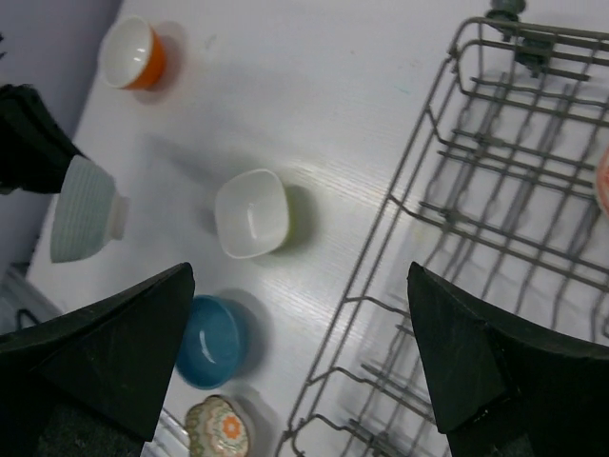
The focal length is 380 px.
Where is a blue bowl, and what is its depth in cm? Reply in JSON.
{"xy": [212, 354], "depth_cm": 50.1}
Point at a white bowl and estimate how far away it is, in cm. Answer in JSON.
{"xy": [252, 218], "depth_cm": 50.2}
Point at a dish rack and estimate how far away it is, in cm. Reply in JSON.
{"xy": [489, 204], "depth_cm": 37.4}
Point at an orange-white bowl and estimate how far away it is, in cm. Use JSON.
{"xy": [131, 52], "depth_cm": 65.2}
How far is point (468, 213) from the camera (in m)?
0.383
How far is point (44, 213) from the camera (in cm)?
75.5
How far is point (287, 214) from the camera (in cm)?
43.9
